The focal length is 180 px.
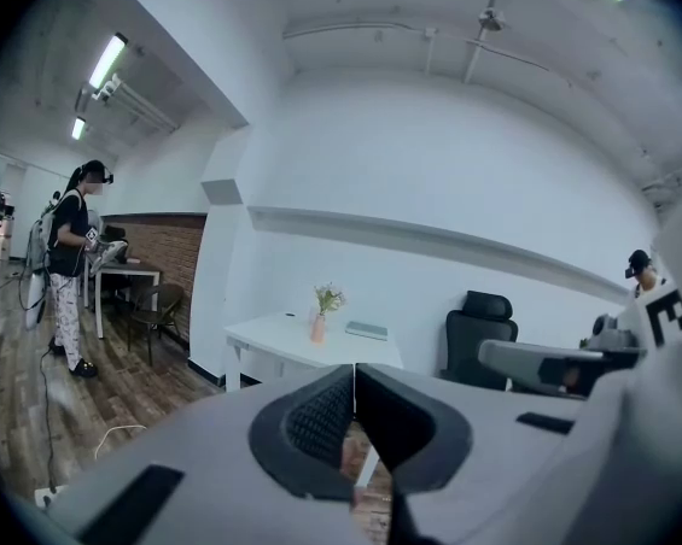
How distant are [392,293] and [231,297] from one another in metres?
1.193

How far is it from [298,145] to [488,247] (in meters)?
1.605

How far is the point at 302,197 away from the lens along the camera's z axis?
118.4cm

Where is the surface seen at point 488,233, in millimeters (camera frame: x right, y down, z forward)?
(918, -246, 928)

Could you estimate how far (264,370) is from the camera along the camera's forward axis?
1332mm

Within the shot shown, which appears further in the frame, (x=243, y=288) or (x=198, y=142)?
(x=198, y=142)

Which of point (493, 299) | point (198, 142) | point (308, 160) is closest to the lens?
point (493, 299)

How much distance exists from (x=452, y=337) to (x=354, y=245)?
87.6 cm

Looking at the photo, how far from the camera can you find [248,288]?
4.625ft

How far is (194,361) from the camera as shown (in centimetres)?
127.6

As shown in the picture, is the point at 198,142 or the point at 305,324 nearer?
the point at 305,324

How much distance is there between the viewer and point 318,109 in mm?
1226

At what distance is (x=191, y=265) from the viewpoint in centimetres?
160.6

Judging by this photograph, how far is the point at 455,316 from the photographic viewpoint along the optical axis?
0.985 metres

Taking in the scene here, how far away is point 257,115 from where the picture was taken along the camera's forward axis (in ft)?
3.767

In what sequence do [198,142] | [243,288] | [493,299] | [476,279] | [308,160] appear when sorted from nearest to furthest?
[493,299] < [476,279] < [308,160] < [243,288] < [198,142]

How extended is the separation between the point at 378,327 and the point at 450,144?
1391 millimetres

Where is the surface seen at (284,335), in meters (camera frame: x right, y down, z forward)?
(-0.271, 0.301, 0.824)

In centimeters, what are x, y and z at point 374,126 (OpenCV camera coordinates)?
(23.9, -109.1, 111.7)

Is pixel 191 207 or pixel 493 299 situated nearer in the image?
pixel 493 299

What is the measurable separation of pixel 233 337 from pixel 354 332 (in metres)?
0.641

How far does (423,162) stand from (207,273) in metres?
1.795

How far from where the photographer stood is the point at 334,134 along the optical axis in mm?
1174
